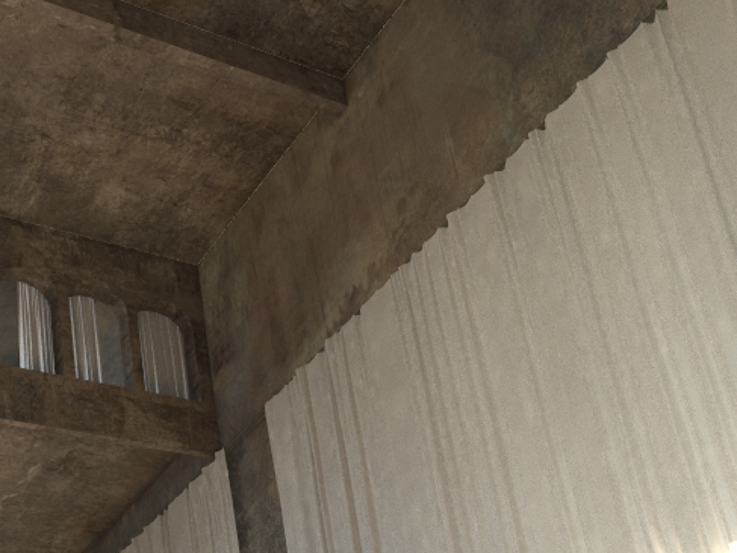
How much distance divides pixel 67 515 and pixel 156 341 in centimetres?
286

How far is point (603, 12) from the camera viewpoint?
11.7 meters

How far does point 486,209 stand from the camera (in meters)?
12.1

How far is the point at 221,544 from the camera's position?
14873mm

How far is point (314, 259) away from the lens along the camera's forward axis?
48.6 ft

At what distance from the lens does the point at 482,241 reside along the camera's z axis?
12088 millimetres

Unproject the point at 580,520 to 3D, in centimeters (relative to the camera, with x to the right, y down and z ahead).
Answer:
(163, 185, 1013)

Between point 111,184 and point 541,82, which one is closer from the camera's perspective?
point 541,82

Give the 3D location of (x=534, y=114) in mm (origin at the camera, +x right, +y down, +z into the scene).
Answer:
(1440, -1361, 12144)

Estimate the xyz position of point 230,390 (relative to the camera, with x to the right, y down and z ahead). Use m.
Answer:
(-1.63, 1.33, 15.82)

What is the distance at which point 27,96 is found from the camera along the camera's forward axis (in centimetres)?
1452

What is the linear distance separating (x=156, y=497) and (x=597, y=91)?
842 cm

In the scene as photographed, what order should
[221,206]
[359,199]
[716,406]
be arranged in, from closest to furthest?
[716,406] < [359,199] < [221,206]

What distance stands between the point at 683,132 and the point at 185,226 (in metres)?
7.78

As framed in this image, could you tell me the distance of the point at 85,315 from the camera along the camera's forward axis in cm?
1619

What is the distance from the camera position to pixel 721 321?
9.52 m

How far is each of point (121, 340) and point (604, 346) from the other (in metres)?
7.46

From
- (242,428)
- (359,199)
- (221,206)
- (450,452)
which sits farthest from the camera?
(221,206)

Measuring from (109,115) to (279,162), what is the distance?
208cm

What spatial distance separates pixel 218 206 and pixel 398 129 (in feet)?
10.9

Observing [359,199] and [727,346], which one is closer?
[727,346]

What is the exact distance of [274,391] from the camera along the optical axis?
1493 cm

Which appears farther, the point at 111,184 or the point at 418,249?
the point at 111,184
